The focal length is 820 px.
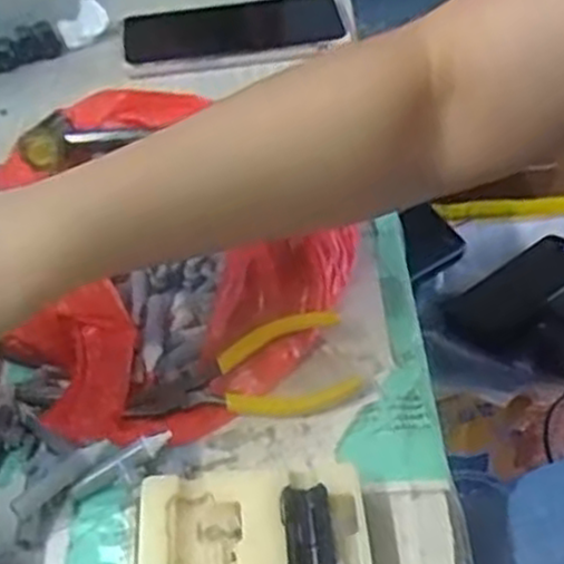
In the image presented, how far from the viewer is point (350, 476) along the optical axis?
328 millimetres

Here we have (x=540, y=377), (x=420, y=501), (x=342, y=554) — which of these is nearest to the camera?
(x=342, y=554)

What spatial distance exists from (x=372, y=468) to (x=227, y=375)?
82 mm

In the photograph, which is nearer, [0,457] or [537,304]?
[0,457]

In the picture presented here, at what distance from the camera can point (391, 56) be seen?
354 millimetres

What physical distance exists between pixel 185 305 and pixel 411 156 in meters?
0.134

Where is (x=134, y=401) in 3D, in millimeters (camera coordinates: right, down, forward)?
(-68, 56, 373)

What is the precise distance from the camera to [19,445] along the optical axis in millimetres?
364

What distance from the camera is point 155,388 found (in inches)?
14.95

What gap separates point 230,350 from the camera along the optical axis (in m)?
0.388

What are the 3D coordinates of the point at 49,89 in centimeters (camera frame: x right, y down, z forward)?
(-16.3, -13.3, 58.6)

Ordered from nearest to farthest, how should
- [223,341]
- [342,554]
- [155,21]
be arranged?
1. [342,554]
2. [223,341]
3. [155,21]

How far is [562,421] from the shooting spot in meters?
0.758

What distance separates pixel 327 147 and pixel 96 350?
0.139 m

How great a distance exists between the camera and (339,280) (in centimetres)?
42.4

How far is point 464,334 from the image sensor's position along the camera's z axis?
0.782 metres

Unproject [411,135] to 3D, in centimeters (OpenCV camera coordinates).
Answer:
(5.4, -6.0, 35.3)

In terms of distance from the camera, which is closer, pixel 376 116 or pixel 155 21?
pixel 376 116

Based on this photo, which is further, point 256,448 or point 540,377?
point 540,377

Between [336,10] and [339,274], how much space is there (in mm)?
316

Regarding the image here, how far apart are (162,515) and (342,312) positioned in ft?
0.514

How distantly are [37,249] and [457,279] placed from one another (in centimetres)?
62.3

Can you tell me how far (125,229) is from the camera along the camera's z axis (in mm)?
311
